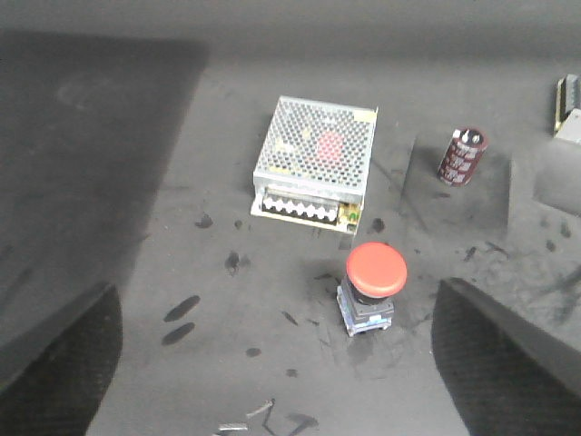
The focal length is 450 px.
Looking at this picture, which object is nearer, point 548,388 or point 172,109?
point 548,388

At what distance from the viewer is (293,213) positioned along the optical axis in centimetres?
40.1

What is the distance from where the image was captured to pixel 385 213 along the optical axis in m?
0.412

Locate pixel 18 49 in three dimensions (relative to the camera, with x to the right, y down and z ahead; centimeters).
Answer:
(-32.8, -18.8, 57.0)

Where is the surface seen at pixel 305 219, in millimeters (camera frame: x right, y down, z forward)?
(24, 19, 401)

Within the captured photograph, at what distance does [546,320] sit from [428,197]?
0.138m

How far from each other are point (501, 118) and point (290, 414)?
377mm

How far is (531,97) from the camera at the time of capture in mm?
512

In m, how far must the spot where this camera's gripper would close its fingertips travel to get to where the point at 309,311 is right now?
0.241

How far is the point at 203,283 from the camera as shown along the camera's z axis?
1.208 ft

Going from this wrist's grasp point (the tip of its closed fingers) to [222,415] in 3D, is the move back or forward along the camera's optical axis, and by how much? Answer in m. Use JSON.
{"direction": "forward", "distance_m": 0.187}

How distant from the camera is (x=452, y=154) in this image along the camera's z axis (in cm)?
40.9

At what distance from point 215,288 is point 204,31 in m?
0.377

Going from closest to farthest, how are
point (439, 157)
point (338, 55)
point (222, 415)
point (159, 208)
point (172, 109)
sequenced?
1. point (222, 415)
2. point (159, 208)
3. point (439, 157)
4. point (172, 109)
5. point (338, 55)

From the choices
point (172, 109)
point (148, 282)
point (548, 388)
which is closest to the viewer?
point (548, 388)

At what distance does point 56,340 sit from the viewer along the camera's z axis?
7.7cm

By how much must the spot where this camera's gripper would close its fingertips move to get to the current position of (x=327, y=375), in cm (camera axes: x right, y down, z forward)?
(3.4, 9.7, 20.3)

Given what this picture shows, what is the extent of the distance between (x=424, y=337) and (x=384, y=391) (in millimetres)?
50

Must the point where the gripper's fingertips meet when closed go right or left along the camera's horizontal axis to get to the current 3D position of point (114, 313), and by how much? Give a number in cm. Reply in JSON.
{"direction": "left", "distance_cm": 3.5}

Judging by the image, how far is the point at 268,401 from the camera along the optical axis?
1.028 feet

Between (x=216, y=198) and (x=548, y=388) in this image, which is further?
(x=216, y=198)

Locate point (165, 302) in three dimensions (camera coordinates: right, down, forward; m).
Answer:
(-0.088, 0.081, 0.350)

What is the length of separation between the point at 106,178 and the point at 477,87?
42.1cm

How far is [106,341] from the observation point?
8.8cm

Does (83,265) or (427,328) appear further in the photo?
(83,265)

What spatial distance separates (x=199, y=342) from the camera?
338mm

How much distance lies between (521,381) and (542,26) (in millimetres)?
666
